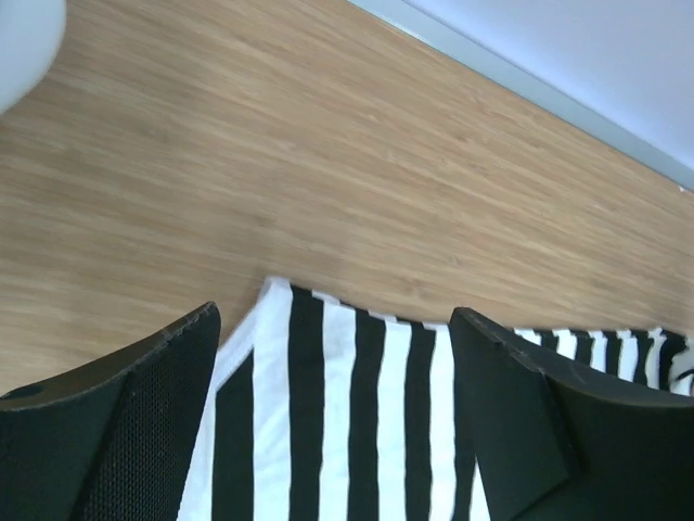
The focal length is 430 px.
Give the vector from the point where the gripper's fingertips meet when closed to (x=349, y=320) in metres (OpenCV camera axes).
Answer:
(0.004, 0.015, 0.095)

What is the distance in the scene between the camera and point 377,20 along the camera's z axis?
0.271 m

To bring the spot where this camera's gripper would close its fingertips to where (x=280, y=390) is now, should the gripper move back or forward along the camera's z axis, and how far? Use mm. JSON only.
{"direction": "forward", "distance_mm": 76}

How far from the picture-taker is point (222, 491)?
0.207 m

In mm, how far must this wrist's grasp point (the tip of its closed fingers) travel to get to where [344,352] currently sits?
99

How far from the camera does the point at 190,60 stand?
0.221 meters

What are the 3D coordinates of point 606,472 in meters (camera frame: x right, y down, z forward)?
(0.040, 0.032, 0.065)

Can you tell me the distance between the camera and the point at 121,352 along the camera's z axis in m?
0.100

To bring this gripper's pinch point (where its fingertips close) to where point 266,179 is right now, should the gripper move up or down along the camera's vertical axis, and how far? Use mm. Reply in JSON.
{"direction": "up", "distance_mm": 64}

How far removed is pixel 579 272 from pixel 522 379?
281 mm

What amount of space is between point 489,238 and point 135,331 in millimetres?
228

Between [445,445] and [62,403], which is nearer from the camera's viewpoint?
[62,403]

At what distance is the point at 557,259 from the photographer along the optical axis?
1.068 ft

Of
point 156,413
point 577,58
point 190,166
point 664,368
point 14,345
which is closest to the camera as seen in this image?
point 156,413

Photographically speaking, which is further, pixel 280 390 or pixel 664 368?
pixel 664 368

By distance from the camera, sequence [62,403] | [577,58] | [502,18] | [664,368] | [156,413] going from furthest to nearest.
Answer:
[664,368] → [577,58] → [502,18] → [156,413] → [62,403]

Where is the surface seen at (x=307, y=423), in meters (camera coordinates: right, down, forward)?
(-0.022, 0.087, 0.231)

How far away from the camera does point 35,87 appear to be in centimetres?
19.2

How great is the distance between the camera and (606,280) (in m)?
0.348

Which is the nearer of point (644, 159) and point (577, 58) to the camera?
point (577, 58)

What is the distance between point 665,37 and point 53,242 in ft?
1.277

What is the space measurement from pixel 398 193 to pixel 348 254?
5.3 centimetres

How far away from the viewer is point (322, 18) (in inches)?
10.03

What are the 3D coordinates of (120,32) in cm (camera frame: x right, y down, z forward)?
(-11.2, -11.4, 20.8)

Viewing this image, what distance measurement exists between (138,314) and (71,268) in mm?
36

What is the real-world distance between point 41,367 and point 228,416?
0.281ft

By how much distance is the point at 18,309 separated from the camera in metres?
0.184
